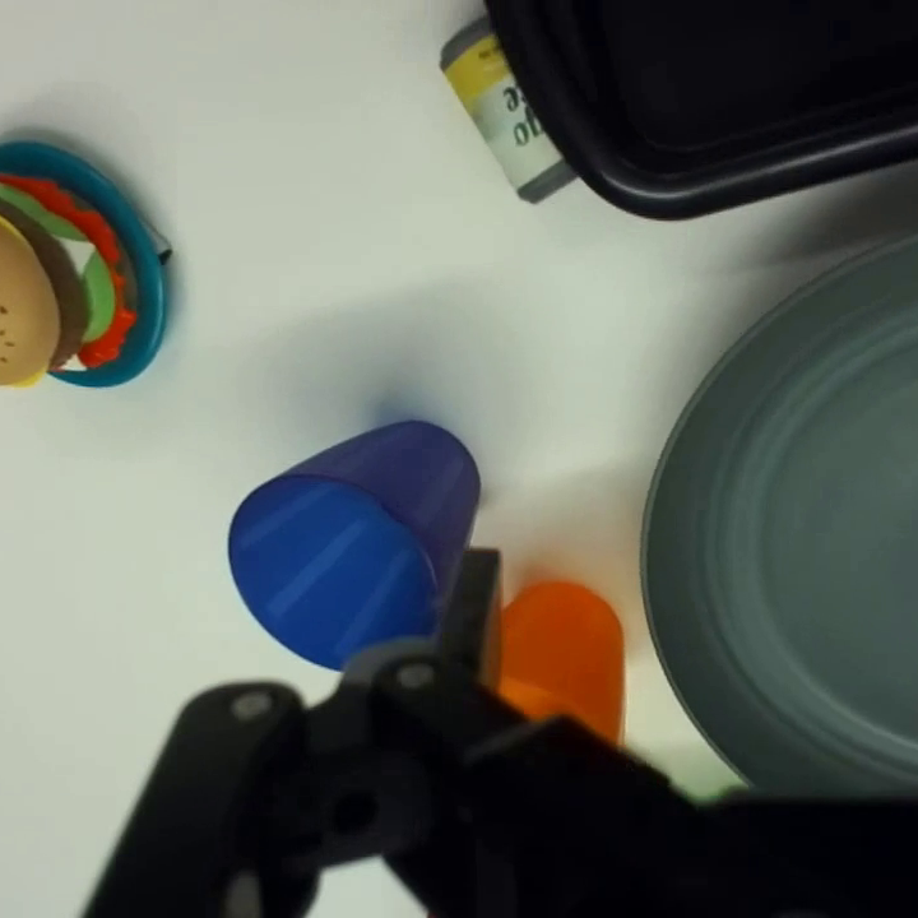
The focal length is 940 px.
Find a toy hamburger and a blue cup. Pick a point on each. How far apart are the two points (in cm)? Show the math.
Toy hamburger: pixel (23, 265), depth ≈ 32.3 cm
Blue cup: pixel (352, 527), depth ≈ 30.9 cm
Difference across the image ≈ 14.7 cm
Depth difference = 32.3 − 30.9 = 1.4 cm
Straight-line distance = √(difference across the image² + depth difference²) = √(14.7² + 1.4²) = 14.8 cm
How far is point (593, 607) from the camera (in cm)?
37.5
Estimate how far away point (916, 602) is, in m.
0.35
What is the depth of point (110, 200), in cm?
35.2
